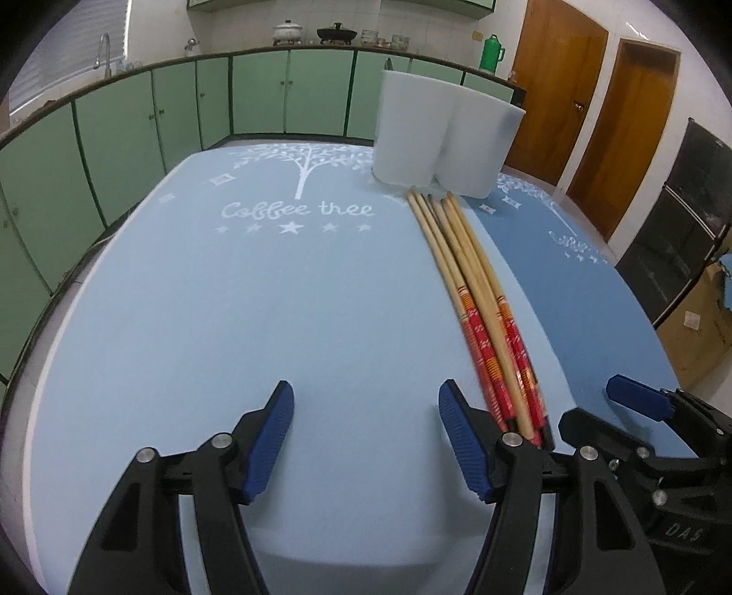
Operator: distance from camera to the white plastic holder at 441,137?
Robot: Around 23.6 cm
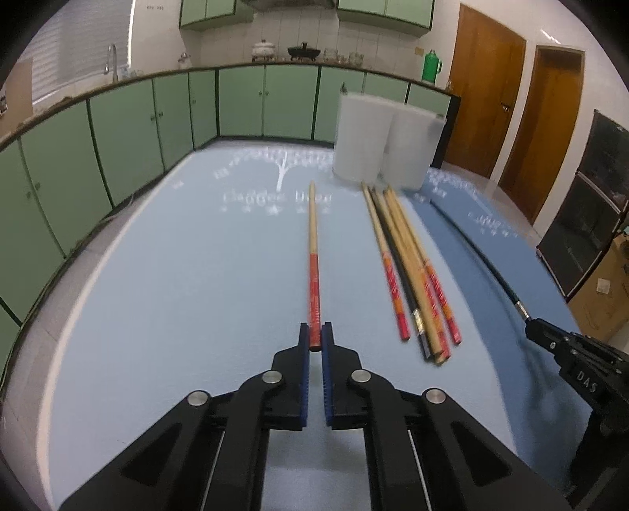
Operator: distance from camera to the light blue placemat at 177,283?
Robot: Around 17.4 cm
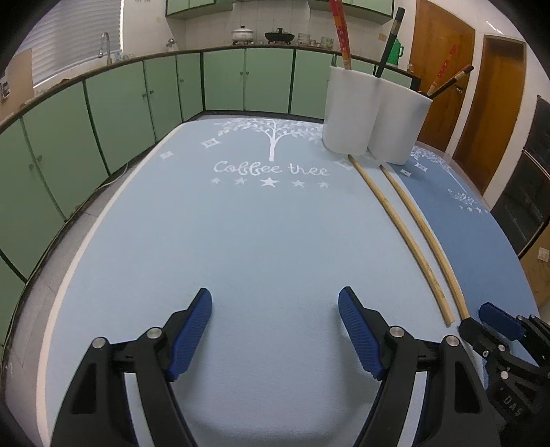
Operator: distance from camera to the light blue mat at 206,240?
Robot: Around 15.7 cm
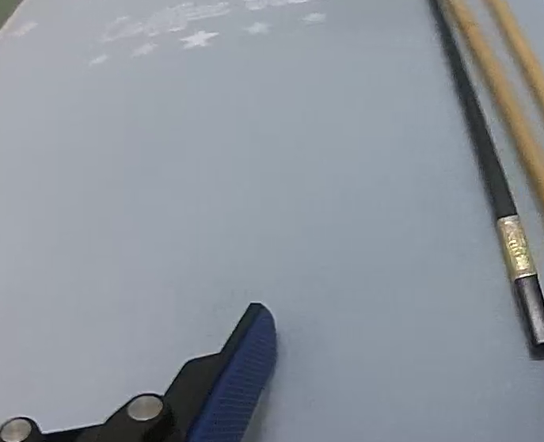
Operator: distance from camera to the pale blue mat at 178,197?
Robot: Around 16.8 cm
